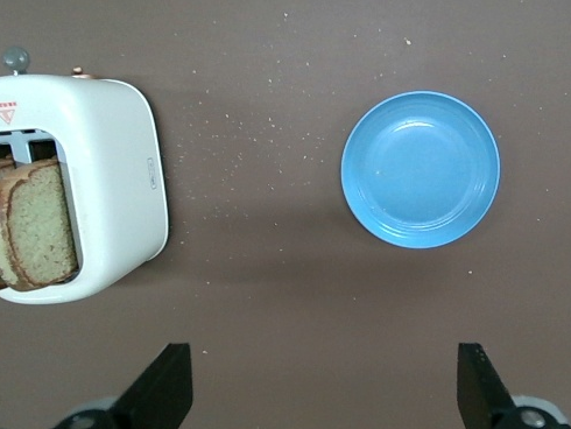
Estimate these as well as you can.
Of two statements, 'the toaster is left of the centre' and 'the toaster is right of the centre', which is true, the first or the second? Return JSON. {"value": "the first"}
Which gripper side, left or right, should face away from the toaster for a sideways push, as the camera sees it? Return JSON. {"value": "right"}
